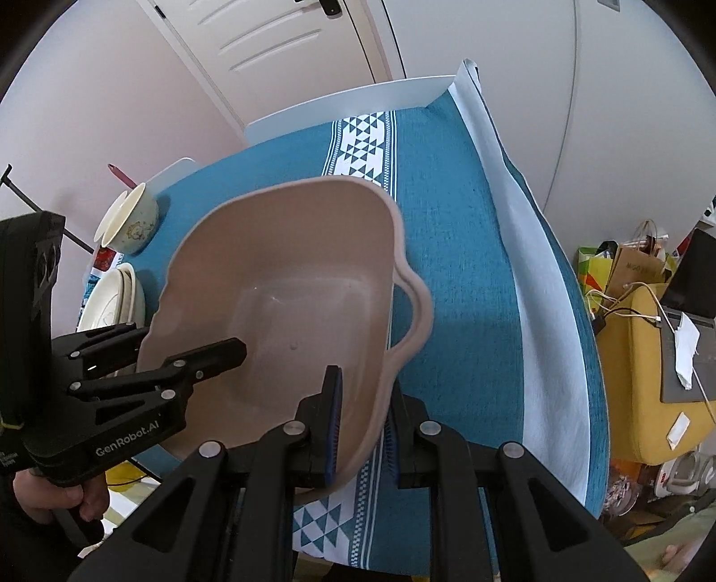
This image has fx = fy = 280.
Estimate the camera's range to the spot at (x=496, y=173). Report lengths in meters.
It's roughly 0.142 meters from the lens.
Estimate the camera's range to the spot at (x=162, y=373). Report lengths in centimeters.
It's about 11.1 centimeters away.
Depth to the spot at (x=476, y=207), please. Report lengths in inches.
7.0 inches.
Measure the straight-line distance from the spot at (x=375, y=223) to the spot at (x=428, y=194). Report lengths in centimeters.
The distance is about 8.8 centimeters.
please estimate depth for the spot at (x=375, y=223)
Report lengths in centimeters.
Roughly 13.4 centimeters from the viewpoint.
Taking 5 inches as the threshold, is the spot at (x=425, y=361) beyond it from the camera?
Yes.
